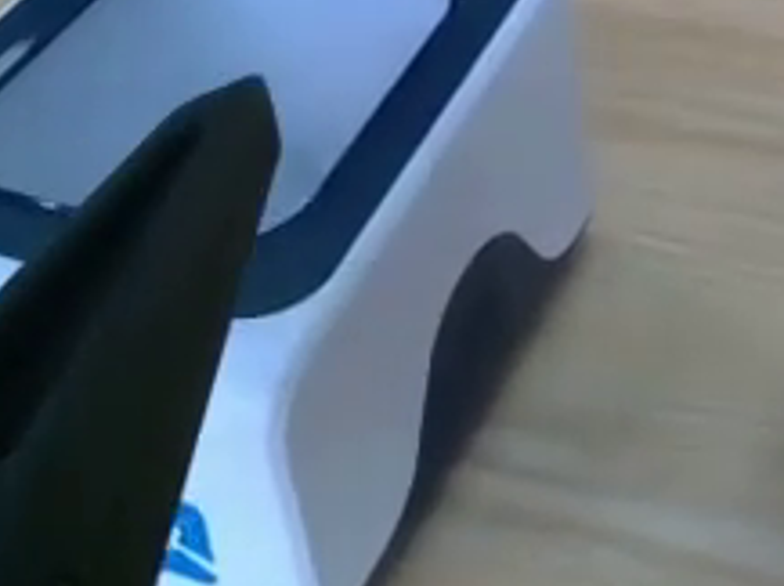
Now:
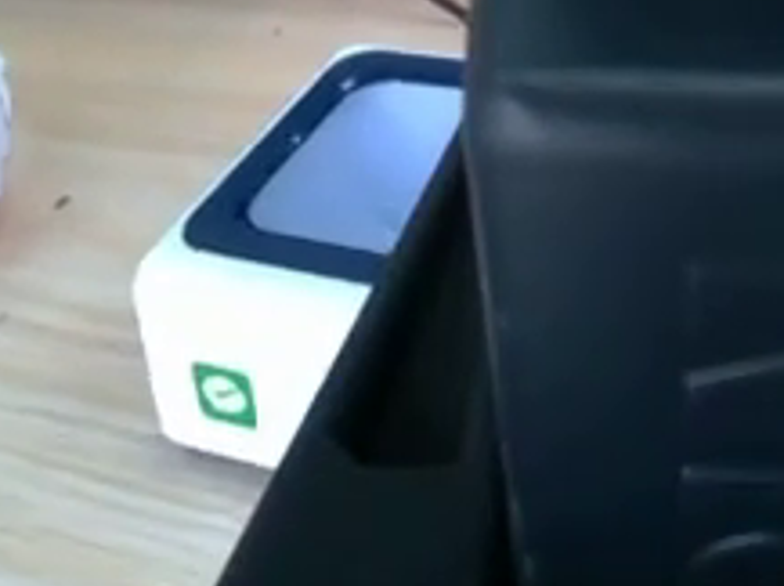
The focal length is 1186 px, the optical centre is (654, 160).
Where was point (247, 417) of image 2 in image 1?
out of view
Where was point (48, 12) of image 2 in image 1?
out of view
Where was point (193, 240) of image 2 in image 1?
out of view
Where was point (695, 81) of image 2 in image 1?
moved
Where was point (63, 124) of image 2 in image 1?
out of view
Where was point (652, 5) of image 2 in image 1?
on the gripper
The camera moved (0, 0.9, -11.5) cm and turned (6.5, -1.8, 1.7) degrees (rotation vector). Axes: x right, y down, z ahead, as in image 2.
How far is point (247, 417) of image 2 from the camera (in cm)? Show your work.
In image 1: out of view, so can't triangulate
Depth ≈ 29.1 cm
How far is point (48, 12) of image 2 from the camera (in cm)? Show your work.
In image 1: out of view, so can't triangulate
Depth ≈ 56.6 cm
